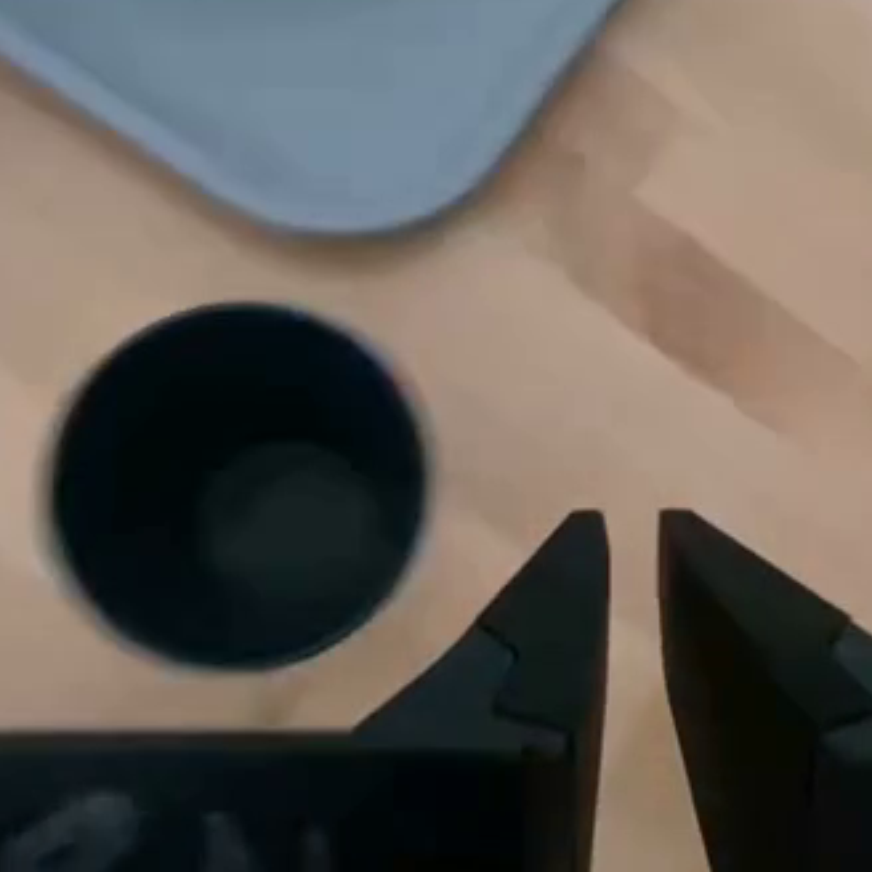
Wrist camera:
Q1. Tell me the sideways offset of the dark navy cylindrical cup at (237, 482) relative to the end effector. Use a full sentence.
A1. Lining my fingers up with the dark navy cylindrical cup at (237, 482) takes a sideways move of 11.7 centimeters left.

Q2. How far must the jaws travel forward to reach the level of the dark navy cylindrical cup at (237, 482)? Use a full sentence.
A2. In the gripper's forward direction, the gap from the tips to the dark navy cylindrical cup at (237, 482) measures 15.9 centimeters.

